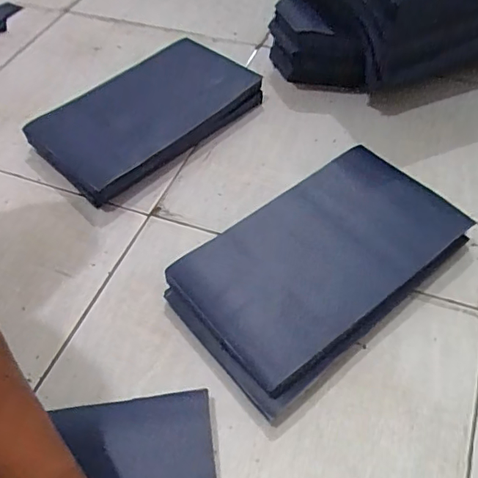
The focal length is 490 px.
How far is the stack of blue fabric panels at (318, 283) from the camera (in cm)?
53.7
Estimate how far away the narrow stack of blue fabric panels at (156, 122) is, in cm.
71.6
